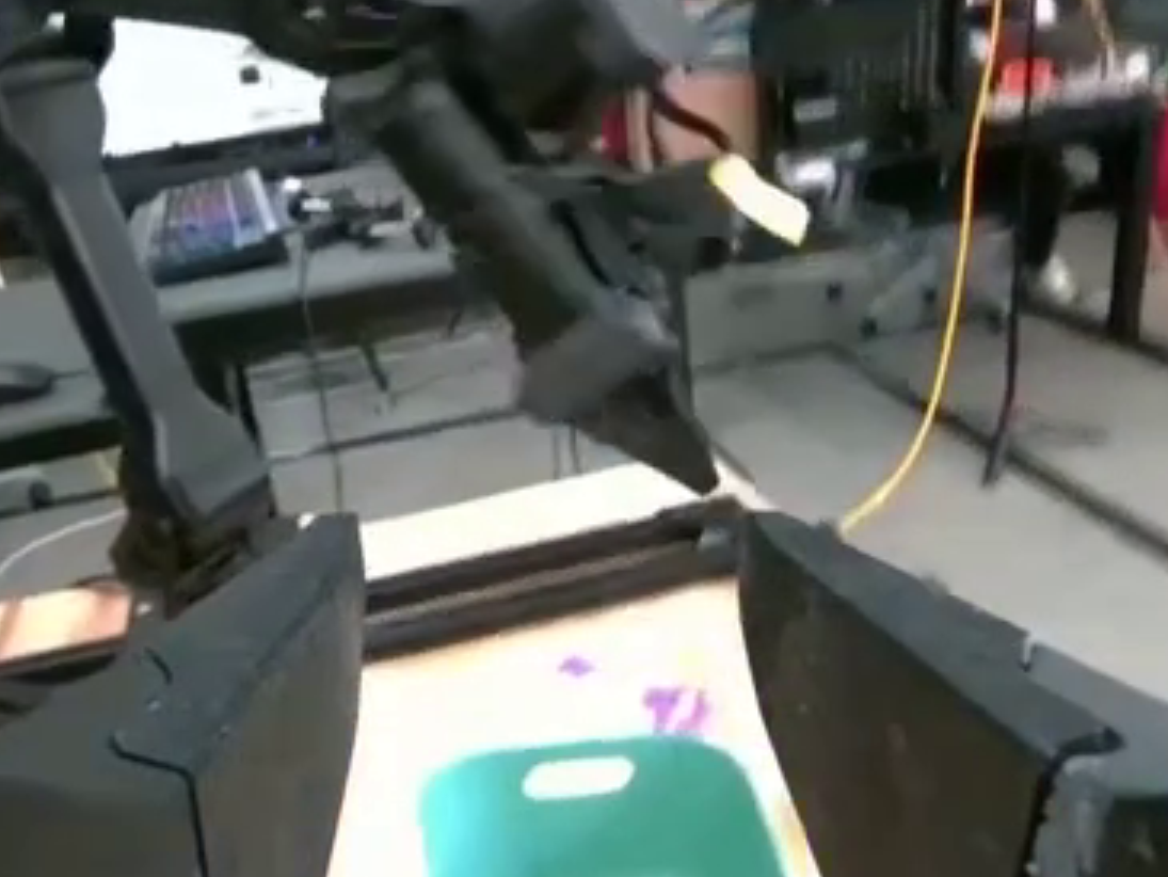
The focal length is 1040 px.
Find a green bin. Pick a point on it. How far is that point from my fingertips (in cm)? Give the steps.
Where the fingertips would meet: pixel (567, 552), depth ≈ 10.9 cm
Green bin: pixel (616, 868), depth ≈ 47.3 cm
Ahead = object depth - fingertip depth = 47.3 - 10.9 = 36.4 cm
Right of the fingertips ≈ 5.8 cm
Down from the fingertips ≈ 20.8 cm
Distance = sqrt(ahead^2 + right^2 + down^2) = sqrt(36.4^2 + 5.8^2 + 20.8^2) = 42.3 cm
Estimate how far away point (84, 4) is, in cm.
50.6
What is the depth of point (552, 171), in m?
0.409
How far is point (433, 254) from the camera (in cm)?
107.4
